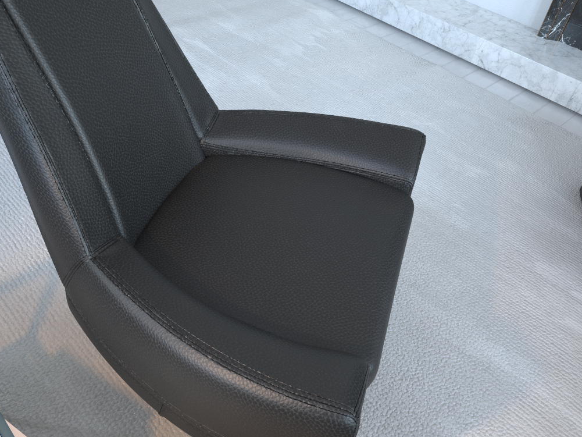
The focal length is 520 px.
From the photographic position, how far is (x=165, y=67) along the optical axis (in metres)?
1.10

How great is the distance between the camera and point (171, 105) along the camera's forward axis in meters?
1.13

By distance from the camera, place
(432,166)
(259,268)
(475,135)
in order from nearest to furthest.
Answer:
(259,268) → (432,166) → (475,135)

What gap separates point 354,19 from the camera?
2.88 metres

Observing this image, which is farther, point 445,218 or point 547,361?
point 445,218

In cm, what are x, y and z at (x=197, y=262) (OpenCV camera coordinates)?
(-18, 8, 101)

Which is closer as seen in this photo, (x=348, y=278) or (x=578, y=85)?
(x=348, y=278)

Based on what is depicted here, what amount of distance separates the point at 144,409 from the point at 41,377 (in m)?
0.25

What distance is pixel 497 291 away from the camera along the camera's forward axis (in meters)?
1.51

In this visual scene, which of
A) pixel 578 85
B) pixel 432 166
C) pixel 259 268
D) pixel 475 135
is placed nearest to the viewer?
pixel 259 268

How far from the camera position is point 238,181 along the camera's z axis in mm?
1196

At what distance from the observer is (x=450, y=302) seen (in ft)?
4.77

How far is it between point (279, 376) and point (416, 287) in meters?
0.81

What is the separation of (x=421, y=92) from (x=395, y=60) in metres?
0.31

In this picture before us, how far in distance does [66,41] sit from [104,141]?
18 cm

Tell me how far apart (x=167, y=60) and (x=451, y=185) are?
116 cm

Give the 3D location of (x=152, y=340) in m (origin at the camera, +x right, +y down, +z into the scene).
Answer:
(-0.22, 0.19, 0.82)

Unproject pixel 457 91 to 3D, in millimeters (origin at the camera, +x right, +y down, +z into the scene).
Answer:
(778, -591, 2377)

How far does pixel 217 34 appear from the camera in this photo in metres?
2.53

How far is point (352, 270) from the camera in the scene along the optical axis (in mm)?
1023

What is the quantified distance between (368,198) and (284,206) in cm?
20

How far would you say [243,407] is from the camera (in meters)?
0.77

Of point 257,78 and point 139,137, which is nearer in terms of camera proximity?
point 139,137
